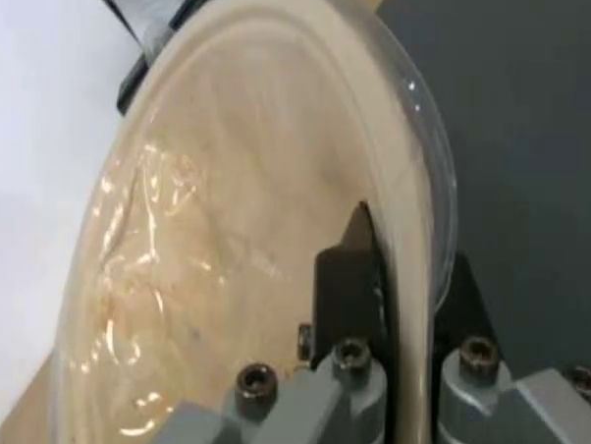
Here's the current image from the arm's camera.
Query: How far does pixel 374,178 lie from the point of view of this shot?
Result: From where the picture was taken, pixel 374,178 is about 123 mm away.
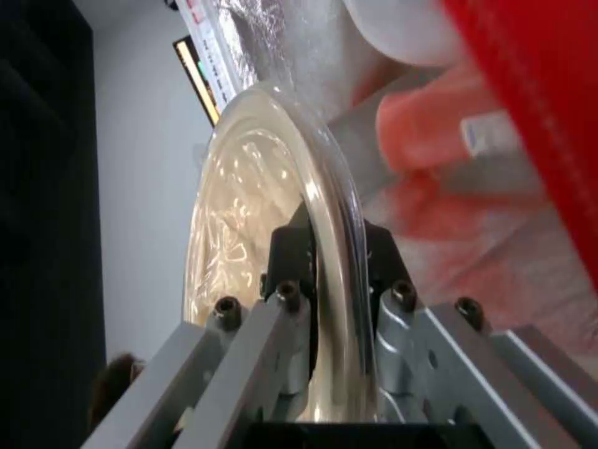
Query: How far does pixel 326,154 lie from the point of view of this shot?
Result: From where the picture was taken, pixel 326,154 is about 121 mm away.
